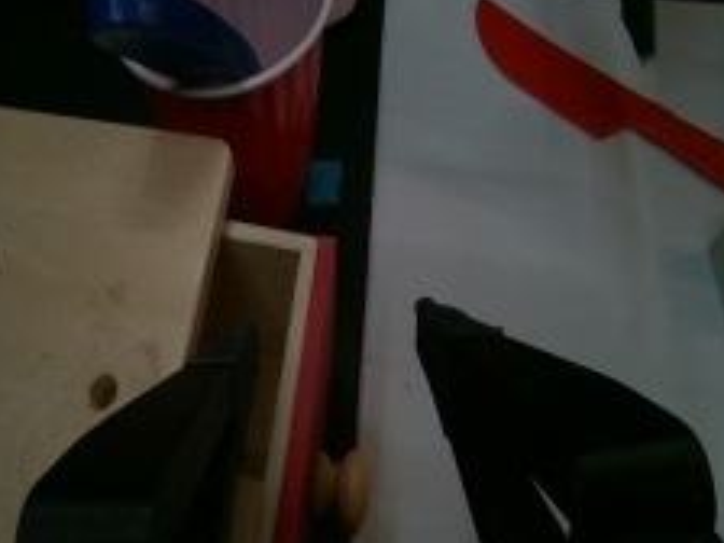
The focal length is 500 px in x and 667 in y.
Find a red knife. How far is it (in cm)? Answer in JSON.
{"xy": [570, 85], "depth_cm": 28.5}
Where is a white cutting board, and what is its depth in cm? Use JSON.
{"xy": [489, 205], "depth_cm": 26.0}
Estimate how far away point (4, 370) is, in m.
0.136
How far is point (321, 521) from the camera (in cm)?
20.7
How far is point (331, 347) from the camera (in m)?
0.198
